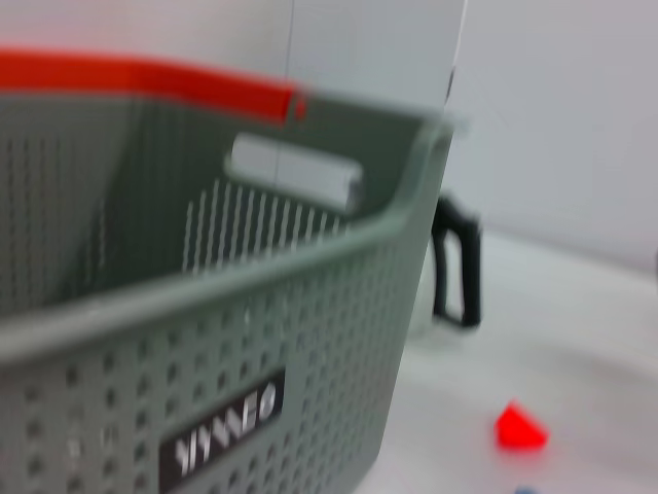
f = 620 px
The range from the camera to the surface at (32, 431) is 0.149 m.
The range from the camera to the surface at (200, 318) is 0.182 m.
The range from the camera to the surface at (401, 364) is 0.495 m.
The range from the camera to the surface at (436, 86) is 0.865 m.
